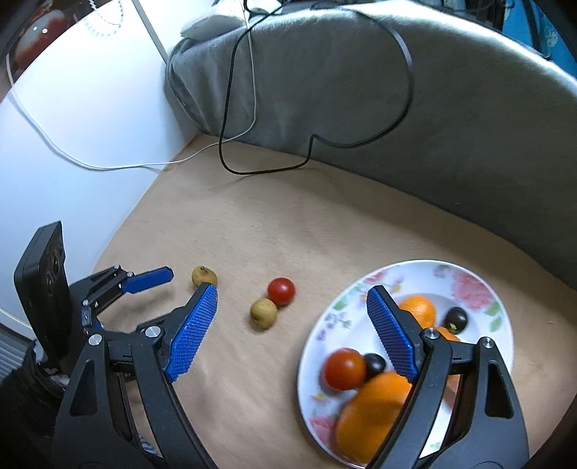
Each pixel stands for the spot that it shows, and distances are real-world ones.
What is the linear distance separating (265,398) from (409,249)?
7.59 inches

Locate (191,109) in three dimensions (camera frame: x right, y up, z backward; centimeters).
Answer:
(-18.4, 22.0, -34.0)

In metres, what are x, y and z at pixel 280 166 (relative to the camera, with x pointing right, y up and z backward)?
(-0.013, 0.084, -0.298)

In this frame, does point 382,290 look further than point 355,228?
No

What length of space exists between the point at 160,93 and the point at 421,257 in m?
0.472

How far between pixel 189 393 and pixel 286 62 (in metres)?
0.348

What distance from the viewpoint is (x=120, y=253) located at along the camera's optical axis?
0.300m

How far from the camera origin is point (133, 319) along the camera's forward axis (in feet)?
0.743

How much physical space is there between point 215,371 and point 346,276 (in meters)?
0.158

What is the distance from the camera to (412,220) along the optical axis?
8.12 inches

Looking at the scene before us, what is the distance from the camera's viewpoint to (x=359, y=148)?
22.1 centimetres

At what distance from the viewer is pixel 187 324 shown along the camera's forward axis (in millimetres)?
76

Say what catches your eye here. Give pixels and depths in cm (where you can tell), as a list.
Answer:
- red tomato (344,369): 12.3 cm
- white wall (72,137)
- floral plate (325,332): 15.3 cm
- tan fruit (263,313): 17.9 cm

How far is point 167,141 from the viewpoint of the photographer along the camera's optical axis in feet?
1.199

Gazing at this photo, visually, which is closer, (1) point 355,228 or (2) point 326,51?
(2) point 326,51

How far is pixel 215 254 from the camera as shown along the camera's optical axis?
0.250 m

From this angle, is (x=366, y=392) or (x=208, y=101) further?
(x=208, y=101)

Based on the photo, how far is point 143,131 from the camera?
314 millimetres
